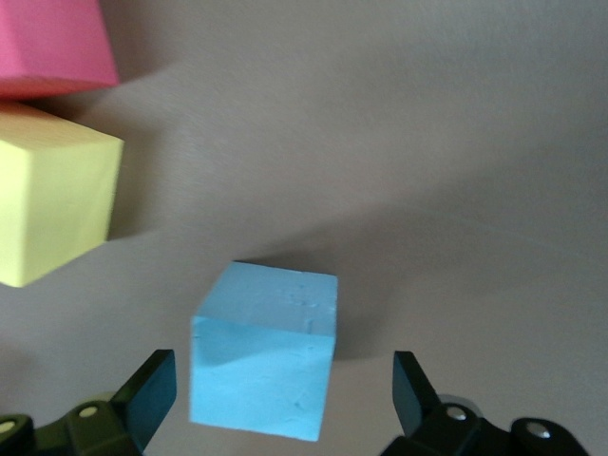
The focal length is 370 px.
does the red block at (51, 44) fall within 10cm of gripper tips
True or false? false
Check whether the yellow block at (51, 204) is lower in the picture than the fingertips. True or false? False.
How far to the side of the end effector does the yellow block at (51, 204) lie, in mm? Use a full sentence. Centering the tool tip on the yellow block at (51, 204) calls for a sideways translation of 99mm to the left.
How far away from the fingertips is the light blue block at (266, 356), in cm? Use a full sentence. From the end effector fingertips to the light blue block at (266, 356) it is 1.6cm.
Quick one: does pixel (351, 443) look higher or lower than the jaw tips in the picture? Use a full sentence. In the picture, pixel (351, 443) appears lower than the jaw tips.
